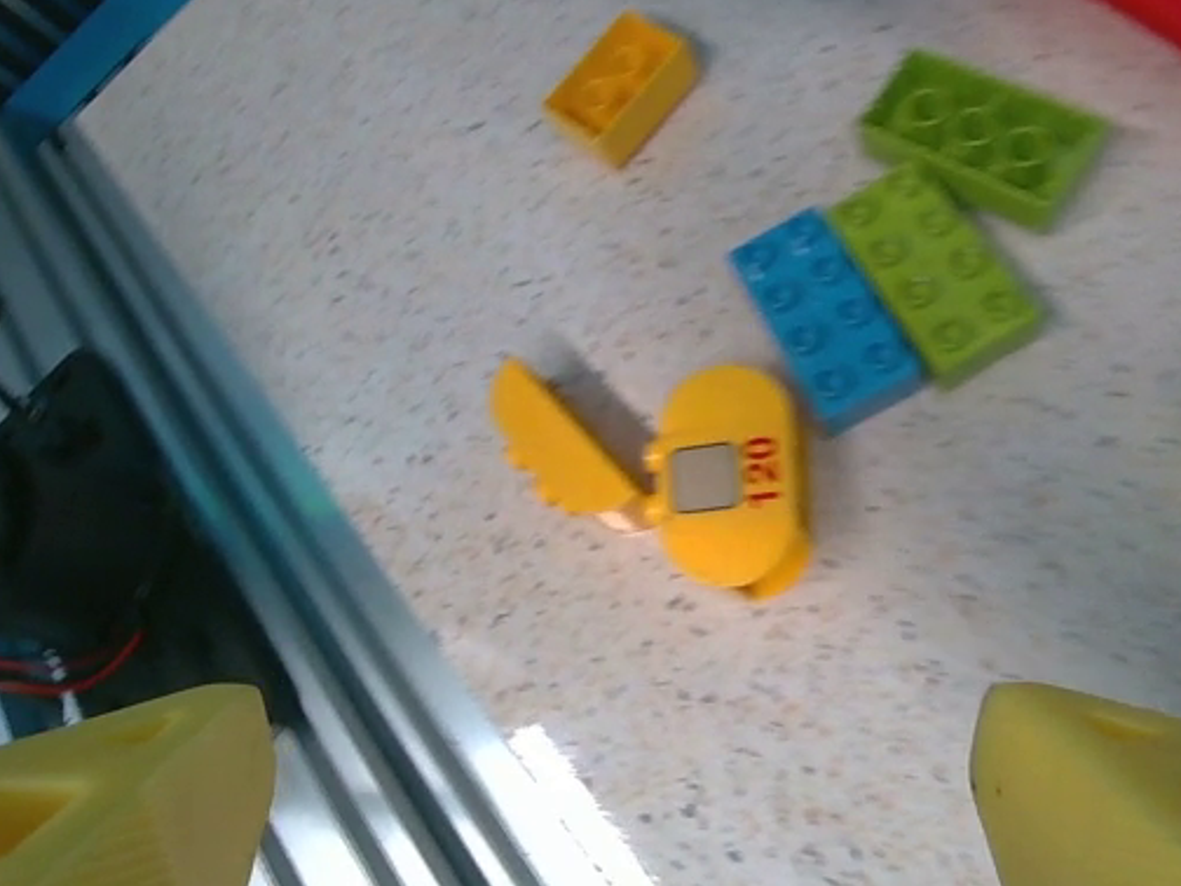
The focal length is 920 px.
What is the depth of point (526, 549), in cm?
30.1
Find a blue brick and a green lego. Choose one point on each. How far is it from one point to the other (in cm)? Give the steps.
Blue brick: at (854, 366), depth: about 26.2 cm
Green lego: at (1015, 151), depth: about 27.0 cm
Offset in the image plane: about 8.2 cm
Depth offset = 27.0 - 26.2 = 0.8 cm
Distance = sqrt(offset in the image plane^2 + depth offset^2) = sqrt(8.2^2 + 0.8^2) = 8.2 cm
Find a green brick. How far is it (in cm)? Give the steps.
Location: (964, 308)
Edges: (880, 179), (997, 357)
Apparent size = sqrt((997 - 880)^2 + (357 - 179)^2) = 213 px
Physical size: about 6.3 cm
Distance from the camera = focal length * physical size / apparent size = 920 * 6.3 / 213 = 27.2 cm
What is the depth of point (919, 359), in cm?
26.5
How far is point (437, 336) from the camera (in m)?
0.34
